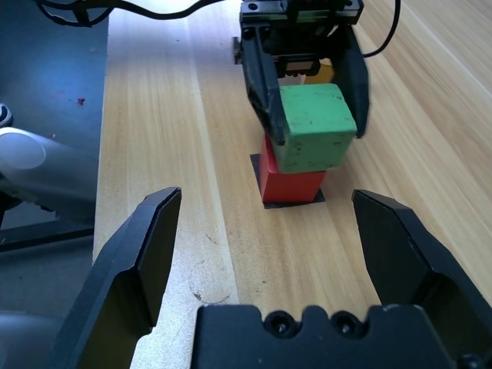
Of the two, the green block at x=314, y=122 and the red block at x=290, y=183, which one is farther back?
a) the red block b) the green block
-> a
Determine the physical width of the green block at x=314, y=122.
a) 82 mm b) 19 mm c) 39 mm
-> c
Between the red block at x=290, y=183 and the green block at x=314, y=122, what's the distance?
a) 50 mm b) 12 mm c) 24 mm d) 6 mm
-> a
